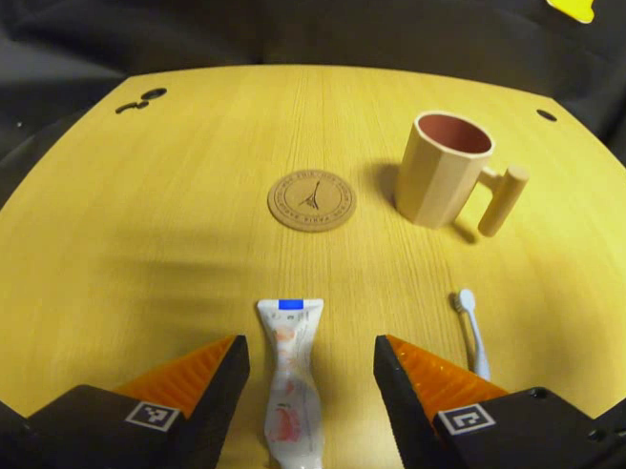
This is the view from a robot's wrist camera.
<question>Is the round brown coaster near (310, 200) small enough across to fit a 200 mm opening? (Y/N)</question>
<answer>Y</answer>
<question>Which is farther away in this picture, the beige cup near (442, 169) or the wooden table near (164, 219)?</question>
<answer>Between the beige cup near (442, 169) and the wooden table near (164, 219), the object deeper in the scene is the wooden table.</answer>
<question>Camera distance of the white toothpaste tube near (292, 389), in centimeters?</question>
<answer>The depth of the white toothpaste tube near (292, 389) is 17.1 cm.</answer>
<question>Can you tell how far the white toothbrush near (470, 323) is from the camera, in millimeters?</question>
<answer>The white toothbrush near (470, 323) appears at a camera distance of 212 mm.</answer>
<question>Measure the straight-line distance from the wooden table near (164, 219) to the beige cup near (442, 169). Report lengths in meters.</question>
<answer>Between the wooden table near (164, 219) and the beige cup near (442, 169), the distance is 0.268 m.</answer>
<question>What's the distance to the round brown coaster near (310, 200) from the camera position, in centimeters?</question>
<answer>The round brown coaster near (310, 200) has a depth from the camera of 30.9 cm.</answer>
